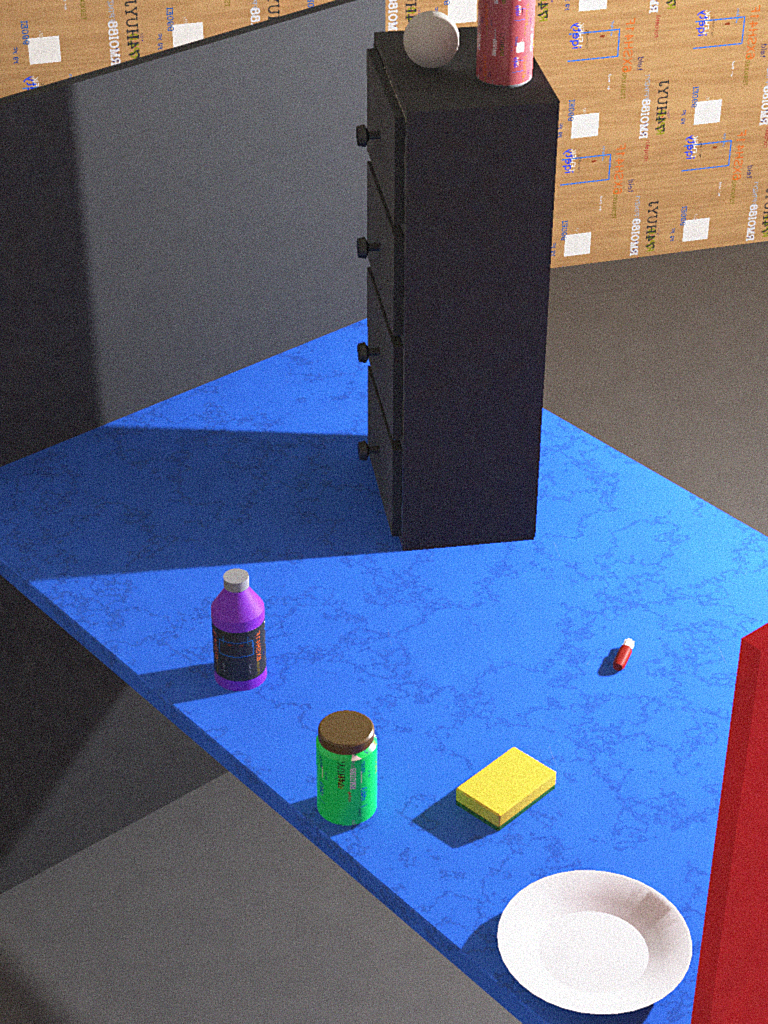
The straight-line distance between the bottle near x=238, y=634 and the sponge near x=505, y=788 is 0.37 metres.
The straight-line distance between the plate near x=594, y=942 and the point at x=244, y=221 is 1.28 metres.
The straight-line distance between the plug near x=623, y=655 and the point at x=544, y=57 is 2.53 metres.
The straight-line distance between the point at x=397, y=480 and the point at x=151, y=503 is 0.36 metres.
